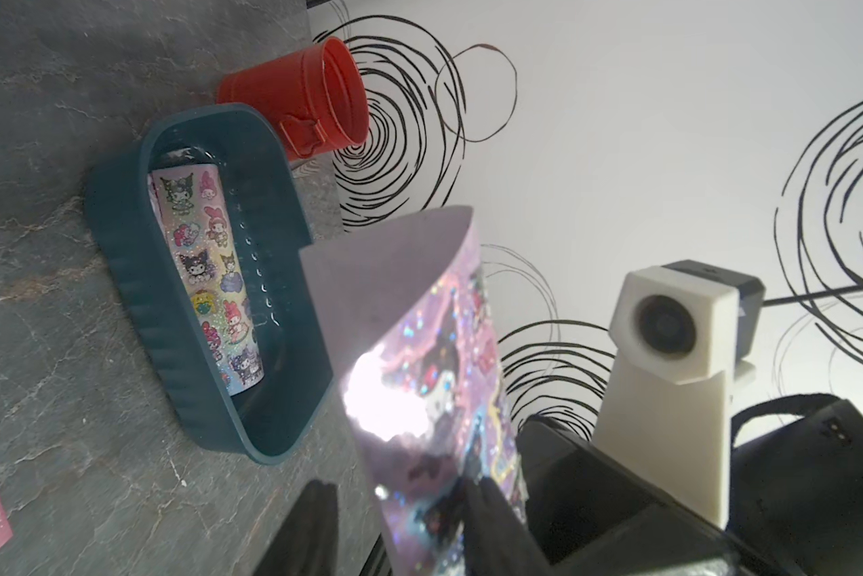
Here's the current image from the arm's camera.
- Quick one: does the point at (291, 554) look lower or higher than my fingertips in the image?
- The point at (291, 554) is lower in the image.
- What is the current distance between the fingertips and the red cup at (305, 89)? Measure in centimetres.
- Around 35.4 centimetres, I'd say.
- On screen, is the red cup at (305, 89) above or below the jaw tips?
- The red cup at (305, 89) appears above the jaw tips in the picture.
